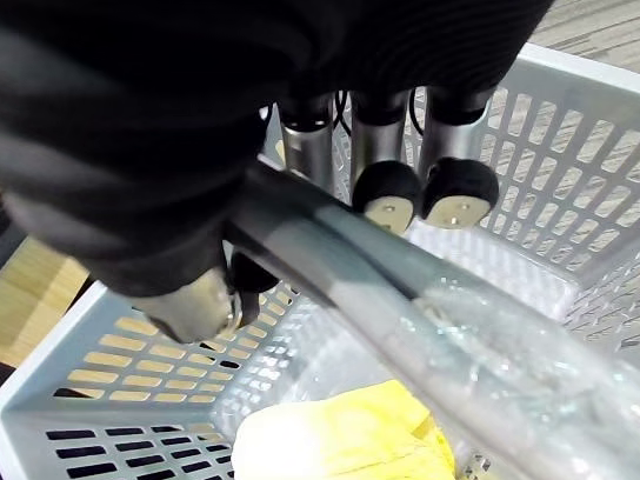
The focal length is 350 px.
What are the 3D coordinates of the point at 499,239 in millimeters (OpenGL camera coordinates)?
(166, 0, -335)

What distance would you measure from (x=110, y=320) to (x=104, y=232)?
0.20 m

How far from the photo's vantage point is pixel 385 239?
0.08 m

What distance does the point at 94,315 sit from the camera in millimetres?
218

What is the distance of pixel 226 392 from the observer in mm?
346

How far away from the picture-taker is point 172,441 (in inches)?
10.88

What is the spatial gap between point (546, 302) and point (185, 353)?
1.003ft

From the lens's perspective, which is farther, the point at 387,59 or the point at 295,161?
the point at 295,161

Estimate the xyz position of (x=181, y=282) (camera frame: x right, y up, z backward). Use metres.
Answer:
(-0.030, -0.009, -0.078)

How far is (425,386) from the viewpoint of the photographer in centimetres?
6.8

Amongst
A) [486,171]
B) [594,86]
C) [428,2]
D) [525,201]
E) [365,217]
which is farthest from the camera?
[525,201]

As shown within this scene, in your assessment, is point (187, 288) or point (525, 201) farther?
point (525, 201)

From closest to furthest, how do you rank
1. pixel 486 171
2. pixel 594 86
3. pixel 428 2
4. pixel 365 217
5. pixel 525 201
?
pixel 428 2 → pixel 365 217 → pixel 486 171 → pixel 594 86 → pixel 525 201

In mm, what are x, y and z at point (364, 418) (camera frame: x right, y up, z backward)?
(33, -134, -264)

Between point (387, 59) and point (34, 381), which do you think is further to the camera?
point (34, 381)

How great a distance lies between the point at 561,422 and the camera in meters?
0.06

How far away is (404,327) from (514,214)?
270 mm

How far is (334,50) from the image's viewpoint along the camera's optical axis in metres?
0.07

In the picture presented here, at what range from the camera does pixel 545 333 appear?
6.6 cm

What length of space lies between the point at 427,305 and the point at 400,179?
0.158ft

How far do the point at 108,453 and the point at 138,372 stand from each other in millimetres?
56

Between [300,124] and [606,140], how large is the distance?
196mm

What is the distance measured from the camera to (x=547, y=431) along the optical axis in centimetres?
6.0
